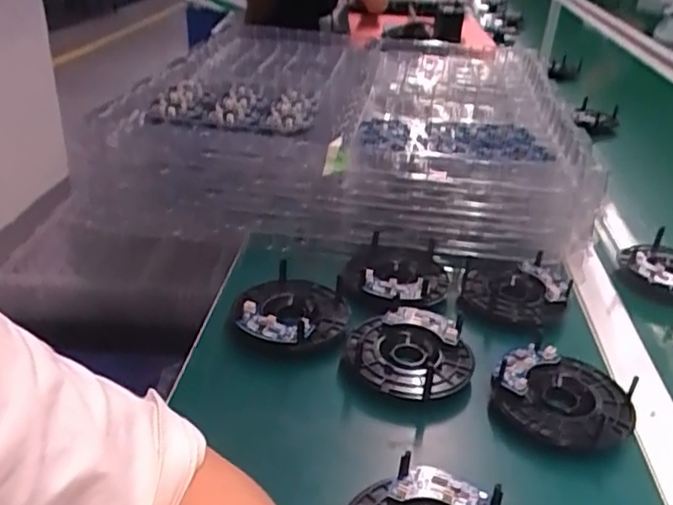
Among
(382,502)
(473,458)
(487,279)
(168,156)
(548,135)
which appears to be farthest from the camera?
(548,135)

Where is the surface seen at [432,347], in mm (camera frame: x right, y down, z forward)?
(78, 77, 516)

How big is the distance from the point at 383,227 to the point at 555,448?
0.928 feet

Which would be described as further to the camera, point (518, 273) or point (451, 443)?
point (518, 273)

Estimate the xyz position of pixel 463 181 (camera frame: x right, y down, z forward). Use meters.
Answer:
(0.123, -0.069, 0.614)

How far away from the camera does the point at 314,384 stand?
0.505 meters

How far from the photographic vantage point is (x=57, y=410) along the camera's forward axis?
0.245 metres

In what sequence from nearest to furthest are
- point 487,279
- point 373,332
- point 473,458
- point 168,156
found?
point 473,458 < point 373,332 < point 487,279 < point 168,156

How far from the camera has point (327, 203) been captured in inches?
25.71

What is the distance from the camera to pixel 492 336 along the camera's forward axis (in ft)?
1.788

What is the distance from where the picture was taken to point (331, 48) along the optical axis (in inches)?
43.41

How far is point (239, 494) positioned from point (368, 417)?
195mm

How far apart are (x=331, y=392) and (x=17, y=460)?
0.296 meters

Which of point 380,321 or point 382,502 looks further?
point 380,321

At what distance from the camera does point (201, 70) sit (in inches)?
35.38

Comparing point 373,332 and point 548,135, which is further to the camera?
point 548,135

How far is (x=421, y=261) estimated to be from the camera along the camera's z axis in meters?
0.639

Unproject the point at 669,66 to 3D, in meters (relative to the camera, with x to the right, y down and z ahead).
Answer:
(0.925, -0.516, 1.764)

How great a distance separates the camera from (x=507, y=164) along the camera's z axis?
0.630 m

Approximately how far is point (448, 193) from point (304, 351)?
0.218 m

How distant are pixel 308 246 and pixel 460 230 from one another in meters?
0.157

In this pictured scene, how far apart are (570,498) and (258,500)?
223 millimetres

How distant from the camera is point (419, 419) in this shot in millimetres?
473
